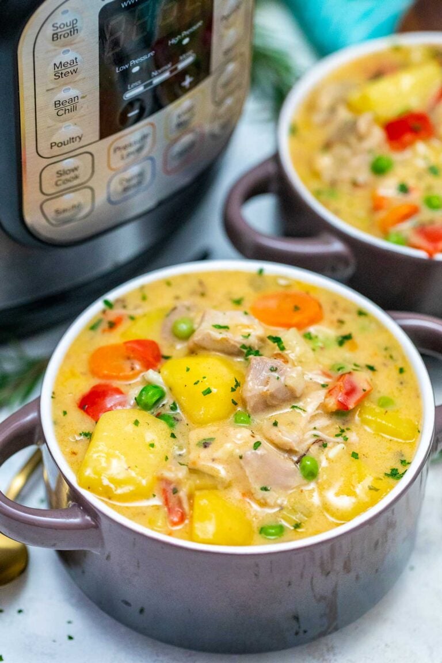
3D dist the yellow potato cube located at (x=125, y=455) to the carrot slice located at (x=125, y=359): 1.8 inches
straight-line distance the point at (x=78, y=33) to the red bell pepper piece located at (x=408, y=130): 6.7 inches
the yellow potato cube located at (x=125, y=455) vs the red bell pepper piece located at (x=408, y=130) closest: the yellow potato cube
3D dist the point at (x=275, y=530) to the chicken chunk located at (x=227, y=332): 2.9 inches
